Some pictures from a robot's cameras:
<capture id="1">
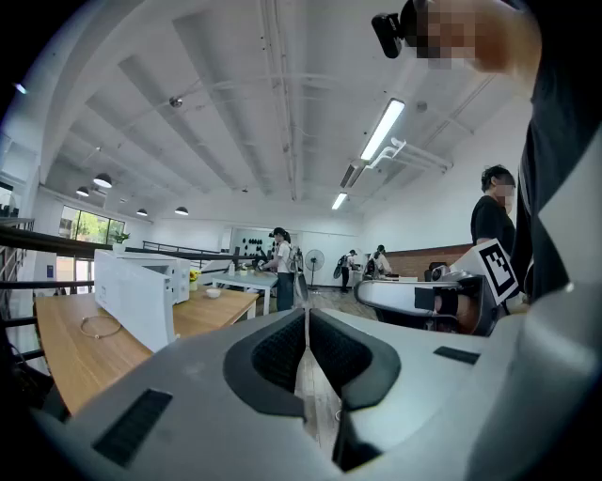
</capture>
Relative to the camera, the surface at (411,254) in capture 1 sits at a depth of 9.1 feet.
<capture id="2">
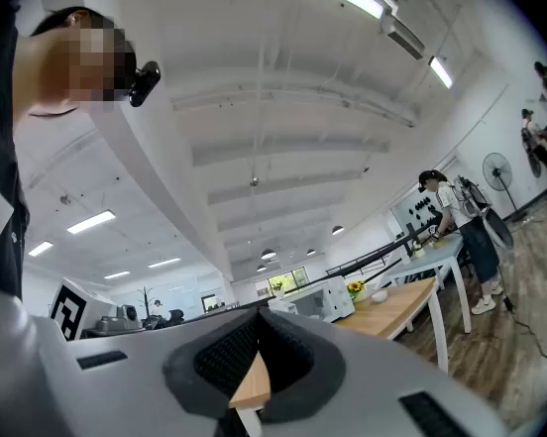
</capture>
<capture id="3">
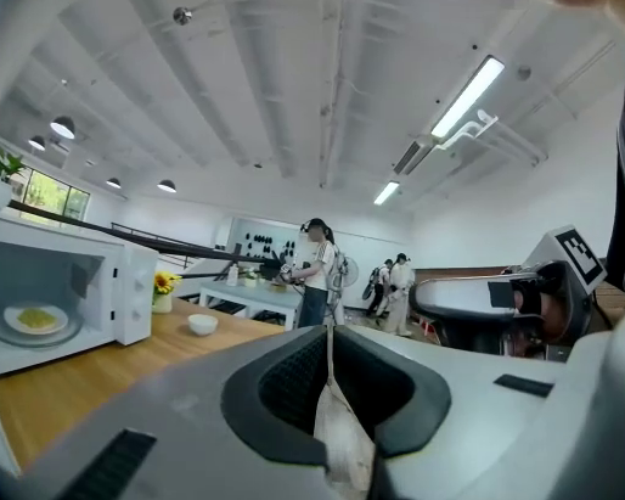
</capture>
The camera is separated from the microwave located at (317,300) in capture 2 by 3.0 feet.
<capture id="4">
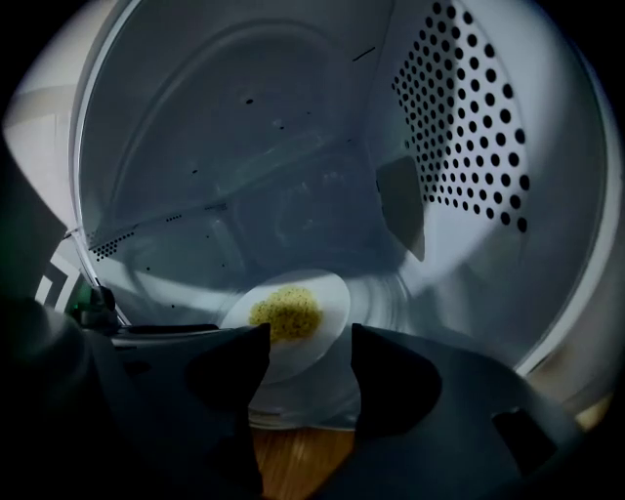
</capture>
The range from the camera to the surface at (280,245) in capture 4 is 1.0 feet.
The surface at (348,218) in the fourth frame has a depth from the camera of 0.8 feet.
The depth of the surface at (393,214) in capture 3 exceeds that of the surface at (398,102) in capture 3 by 9.9 feet.
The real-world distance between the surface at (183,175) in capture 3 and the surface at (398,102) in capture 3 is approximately 20.3 feet.
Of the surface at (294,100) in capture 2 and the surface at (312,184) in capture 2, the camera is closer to the surface at (294,100) in capture 2.
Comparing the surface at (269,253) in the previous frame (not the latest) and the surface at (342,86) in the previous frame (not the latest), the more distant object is the surface at (269,253) in the previous frame (not the latest).
